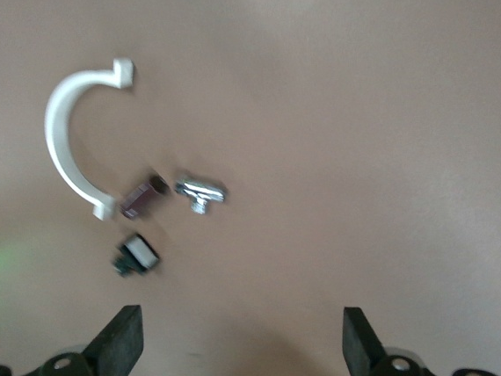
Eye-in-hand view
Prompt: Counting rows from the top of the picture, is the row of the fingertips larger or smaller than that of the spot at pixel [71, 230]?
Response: The row number is larger for the fingertips.

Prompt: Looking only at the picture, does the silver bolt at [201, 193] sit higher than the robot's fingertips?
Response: Yes.

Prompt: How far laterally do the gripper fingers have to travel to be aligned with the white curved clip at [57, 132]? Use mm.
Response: I'd say 250 millimeters left.

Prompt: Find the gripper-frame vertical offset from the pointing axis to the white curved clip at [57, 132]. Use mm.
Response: Move 121 millimeters up.

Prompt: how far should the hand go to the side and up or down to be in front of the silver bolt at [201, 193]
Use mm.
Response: Roughly 63 millimeters left and 45 millimeters up.

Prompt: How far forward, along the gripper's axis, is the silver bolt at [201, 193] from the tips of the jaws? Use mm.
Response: Around 243 millimeters to go.

